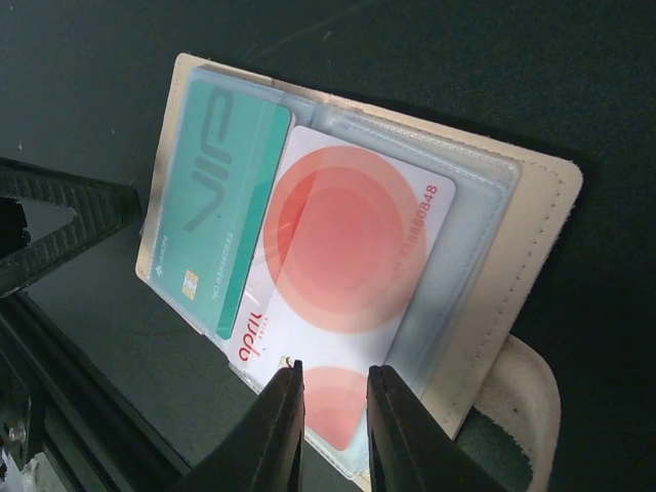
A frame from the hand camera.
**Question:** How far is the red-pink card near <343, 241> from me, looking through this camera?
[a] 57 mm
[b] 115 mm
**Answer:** b

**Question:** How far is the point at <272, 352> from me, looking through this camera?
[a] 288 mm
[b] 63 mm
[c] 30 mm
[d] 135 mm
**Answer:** d

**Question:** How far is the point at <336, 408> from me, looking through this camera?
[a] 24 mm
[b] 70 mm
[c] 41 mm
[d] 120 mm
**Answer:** d

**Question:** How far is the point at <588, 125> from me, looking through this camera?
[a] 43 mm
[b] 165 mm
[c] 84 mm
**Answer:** c

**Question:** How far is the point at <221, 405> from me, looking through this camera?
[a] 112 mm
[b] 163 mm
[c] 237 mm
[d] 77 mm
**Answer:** b

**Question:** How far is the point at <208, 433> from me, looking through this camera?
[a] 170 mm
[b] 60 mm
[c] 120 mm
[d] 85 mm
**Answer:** a

